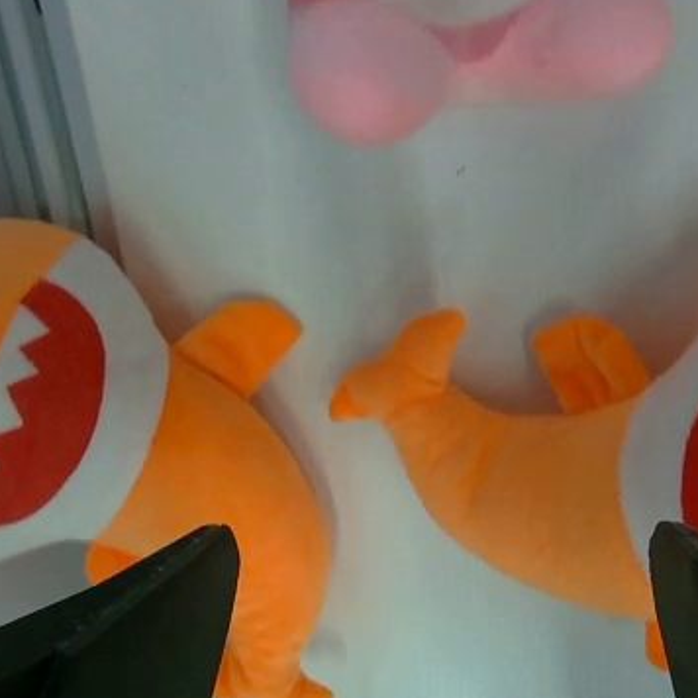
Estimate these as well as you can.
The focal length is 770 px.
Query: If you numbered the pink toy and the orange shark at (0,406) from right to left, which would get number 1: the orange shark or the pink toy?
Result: the pink toy
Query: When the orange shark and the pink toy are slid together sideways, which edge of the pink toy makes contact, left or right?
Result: left
